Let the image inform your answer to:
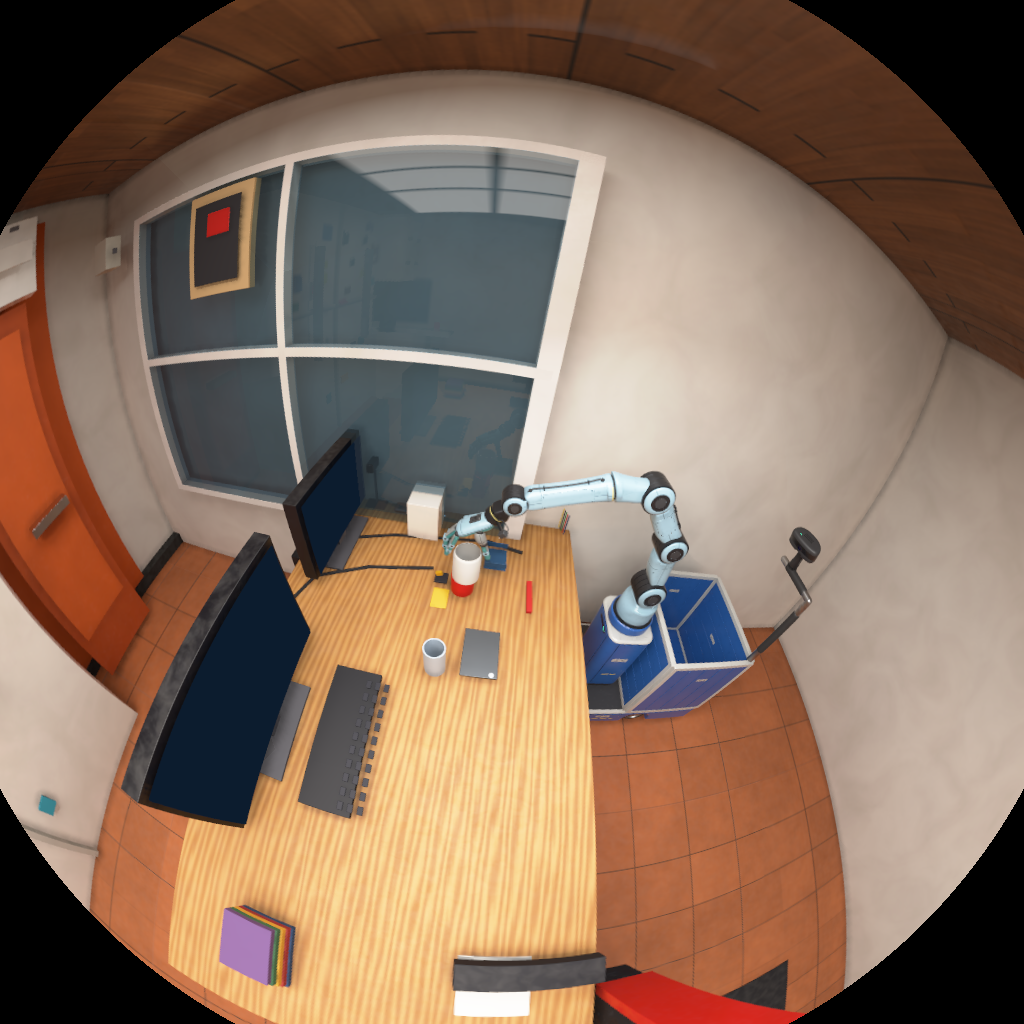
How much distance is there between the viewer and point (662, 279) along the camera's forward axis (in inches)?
37.68

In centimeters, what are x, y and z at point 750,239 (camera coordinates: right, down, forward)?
(87.4, -99.8, 79.3)

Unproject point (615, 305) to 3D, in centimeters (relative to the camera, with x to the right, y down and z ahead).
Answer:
(35.9, -71.7, 103.7)

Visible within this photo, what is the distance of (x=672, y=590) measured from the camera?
1.71 meters

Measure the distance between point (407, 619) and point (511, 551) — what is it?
1.782 feet

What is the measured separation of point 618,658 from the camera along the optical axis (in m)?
1.42

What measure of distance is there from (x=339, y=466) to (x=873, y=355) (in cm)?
249.6

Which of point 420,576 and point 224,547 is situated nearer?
point 420,576

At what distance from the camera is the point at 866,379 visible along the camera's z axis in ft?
3.33

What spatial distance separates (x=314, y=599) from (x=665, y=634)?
1398 mm

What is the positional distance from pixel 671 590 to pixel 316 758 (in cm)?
174.4

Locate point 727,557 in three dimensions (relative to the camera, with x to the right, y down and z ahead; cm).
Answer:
(125.1, 26.4, 176.3)

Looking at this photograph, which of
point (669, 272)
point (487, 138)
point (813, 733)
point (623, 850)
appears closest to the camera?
point (487, 138)

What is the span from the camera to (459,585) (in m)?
1.21

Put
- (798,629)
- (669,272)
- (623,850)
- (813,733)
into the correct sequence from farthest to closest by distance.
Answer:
(798,629) > (813,733) > (623,850) > (669,272)

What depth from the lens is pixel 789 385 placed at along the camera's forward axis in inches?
44.33

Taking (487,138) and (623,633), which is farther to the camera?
(623,633)

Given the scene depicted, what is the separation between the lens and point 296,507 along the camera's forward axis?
92.6 centimetres

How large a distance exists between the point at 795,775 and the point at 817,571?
4.756ft

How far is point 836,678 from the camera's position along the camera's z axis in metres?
1.47

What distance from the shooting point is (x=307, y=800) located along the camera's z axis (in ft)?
1.92

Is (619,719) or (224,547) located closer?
(619,719)

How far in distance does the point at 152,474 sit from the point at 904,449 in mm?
5029
